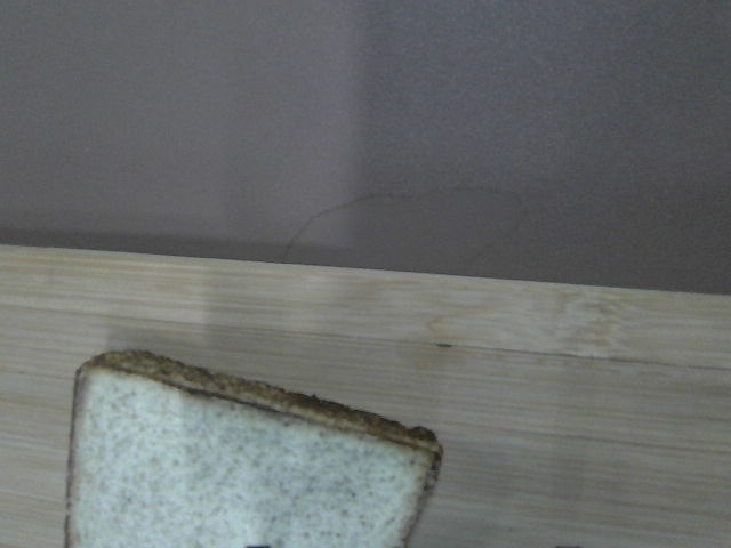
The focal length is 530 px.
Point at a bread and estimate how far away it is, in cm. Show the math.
Position in the image: (189, 456)
Opposite edges: (71, 449), (441, 449)
Apparent span = 441 - 71 = 370 px
True span ≈ 11.0 cm
Distance from the camera = focal length × true span / apparent span = 530 × 11.0 / 370 = 15.8 cm
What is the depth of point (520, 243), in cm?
16.1
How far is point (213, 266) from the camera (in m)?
0.165
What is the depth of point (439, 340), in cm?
15.2
